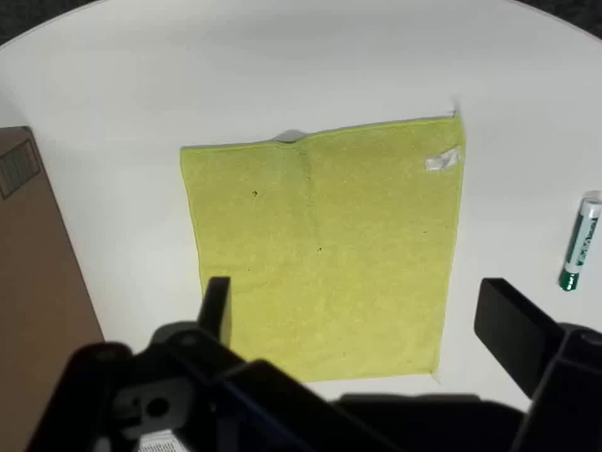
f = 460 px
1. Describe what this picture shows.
A black gripper is open above a white table with a yellow cloth laid flat on it, a white and green cylindrical object to the right and a brown cardboard box to the left.
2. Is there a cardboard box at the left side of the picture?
Yes, there is.
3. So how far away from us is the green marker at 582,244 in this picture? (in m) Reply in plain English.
The green marker at 582,244 sits about 0.564 m away.
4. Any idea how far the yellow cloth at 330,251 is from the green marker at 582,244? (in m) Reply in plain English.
Somewhere around 0.293 m.
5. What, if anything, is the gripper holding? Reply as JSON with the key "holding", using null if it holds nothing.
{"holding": null}
